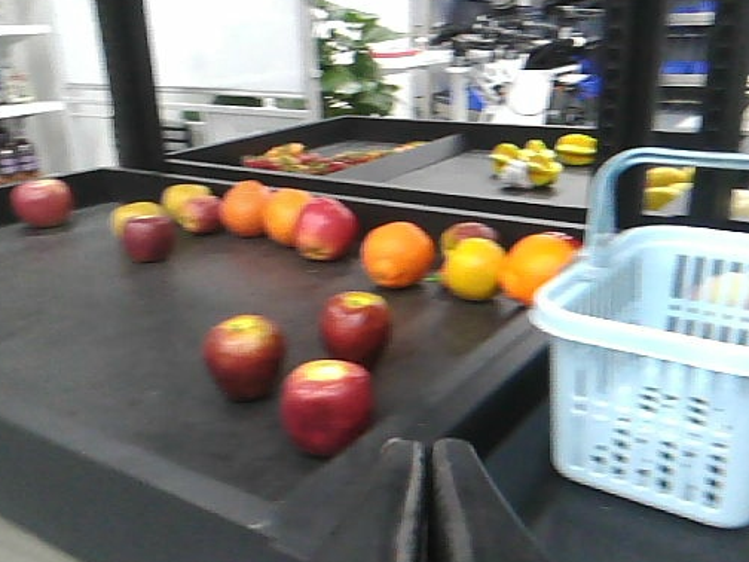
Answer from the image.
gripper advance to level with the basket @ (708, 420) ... 33.3 centimeters
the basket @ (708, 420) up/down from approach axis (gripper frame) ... down by 17.5 centimeters
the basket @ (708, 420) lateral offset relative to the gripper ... right by 19.4 centimeters
